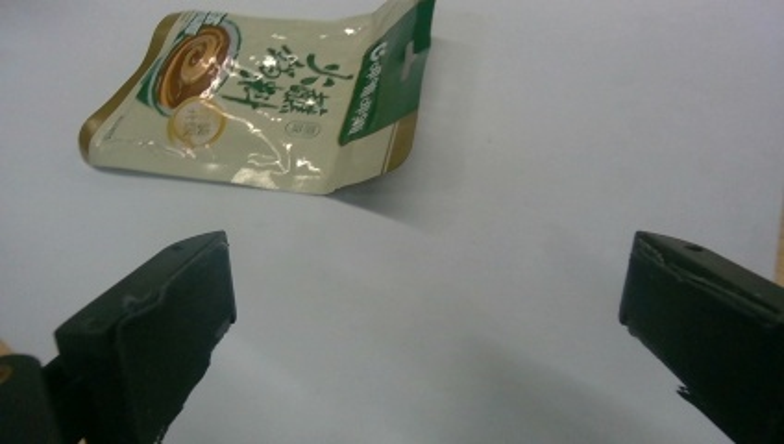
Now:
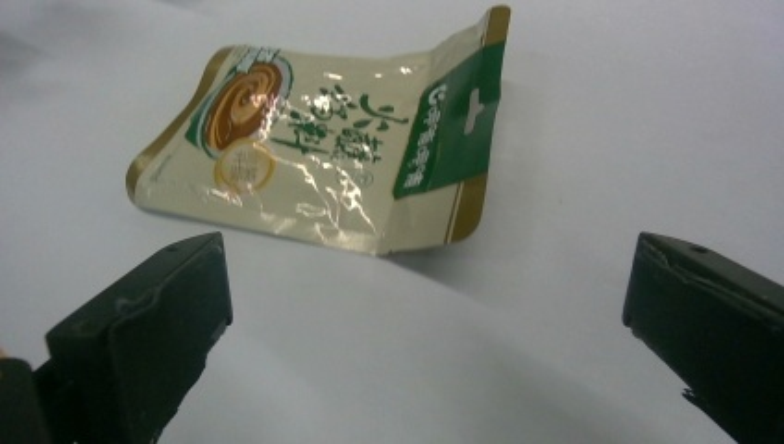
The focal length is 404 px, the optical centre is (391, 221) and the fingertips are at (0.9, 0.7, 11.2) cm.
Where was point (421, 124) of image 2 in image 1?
[364, 79]
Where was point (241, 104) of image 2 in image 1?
[190, 64]
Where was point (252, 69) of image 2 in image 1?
[200, 32]
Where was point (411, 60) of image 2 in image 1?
[355, 21]
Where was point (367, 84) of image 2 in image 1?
[312, 44]
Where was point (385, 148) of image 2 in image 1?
[331, 102]
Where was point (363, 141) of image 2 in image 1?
[310, 96]
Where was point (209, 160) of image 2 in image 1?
[162, 118]
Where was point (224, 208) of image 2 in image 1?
[179, 162]
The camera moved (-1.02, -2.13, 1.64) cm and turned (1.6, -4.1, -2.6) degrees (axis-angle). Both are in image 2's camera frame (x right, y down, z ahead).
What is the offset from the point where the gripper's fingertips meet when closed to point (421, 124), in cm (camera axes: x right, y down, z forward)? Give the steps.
In image 1: (364, 79)
Lens distortion: small
Corrected for the turn = (364, 79) rotated by (-1.6, 4.1, 2.6) degrees = (399, 91)
Shift in y = 91 − 124 = -33 px
Pixels from centre = 91 − 221 = -130 px
Depth = (focal length × move down − pixels from centre × move ahead) ÷ shift = (404 × (-2.13) − (-130) × 1.64) ÷ (-33) = (-860.52 − (-213.2)) ÷ (-33) = -647.32 ÷ (-33) = 19.6 cm
Right of the camera = (x − centre x) × depth ÷ focal length = (421 − 391) × 19.6 ÷ 404 = 1.5 cm
Down from the camera = (y − centre y) × depth ÷ focal length = (124 − 221) × 19.6 ÷ 404 = -4.7 cm
Offset = (right, down, depth) − fingertips = (1.5, -4.7, 19.6) − (0.9, 0.7, 11.2) = (0.6, -5.4, 8.4) cm
If I closed now, would that point be between the fingertips? no
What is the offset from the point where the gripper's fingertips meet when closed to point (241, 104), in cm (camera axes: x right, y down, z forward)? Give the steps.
In image 1: (190, 64)
Lens distortion: small
Corrected for the turn = (190, 64) rotated by (-1.6, 4.1, 2.6) degrees = (233, 74)
Shift in y = 74 − 104 = -30 px
Pixels from centre = 74 − 221 = -147 px
Depth = (focal length × move down − pixels from centre × move ahead) ÷ shift = (404 × (-2.13) − (-147) × 1.64) ÷ (-30) = (-860.52 − (-241.08)) ÷ (-30) = -619.44 ÷ (-30) = 20.6 cm
Right of the camera = (x − centre x) × depth ÷ focal length = (241 − 391) × 20.6 ÷ 404 = -7.6 cm
Down from the camera = (y − centre y) × depth ÷ focal length = (104 − 221) × 20.6 ÷ 404 = -6.0 cm
Offset = (right, down, depth) − fingertips = (-7.6, -6.0, 20.6) − (0.9, 0.7, 11.2) = (-8.5, -6.7, 9.4) cm
If I closed now, would that point be between the fingertips? no
